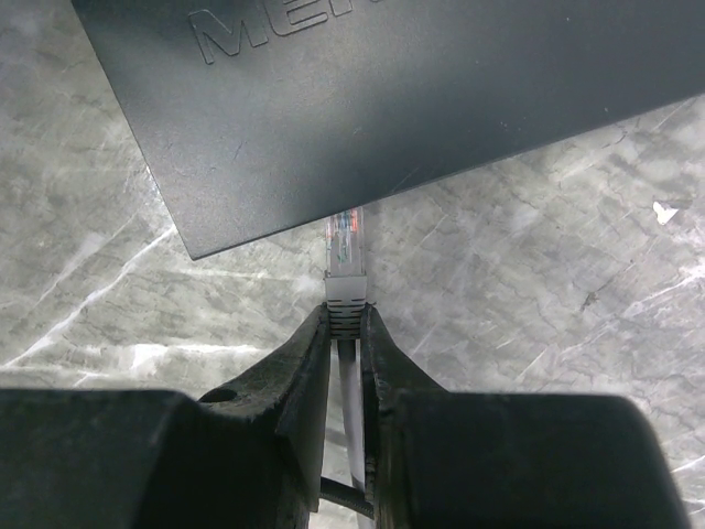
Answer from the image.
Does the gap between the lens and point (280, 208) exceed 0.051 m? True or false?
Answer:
True.
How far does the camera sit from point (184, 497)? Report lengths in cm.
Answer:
That's 3.9 cm.
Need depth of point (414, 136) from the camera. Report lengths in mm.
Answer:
108 mm from the camera.
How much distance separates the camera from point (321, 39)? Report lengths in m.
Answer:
About 0.101 m from the camera.
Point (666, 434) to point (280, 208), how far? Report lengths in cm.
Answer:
Roughly 17.2 cm in a straight line.
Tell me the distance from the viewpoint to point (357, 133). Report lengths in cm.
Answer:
Looks like 10.7 cm.
